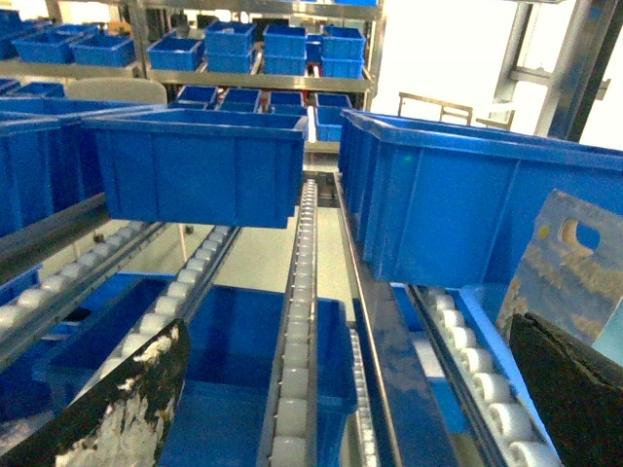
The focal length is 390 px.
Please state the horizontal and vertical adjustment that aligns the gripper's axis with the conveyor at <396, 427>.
40 millimetres right, then 163 millimetres down

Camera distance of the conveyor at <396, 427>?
253 millimetres

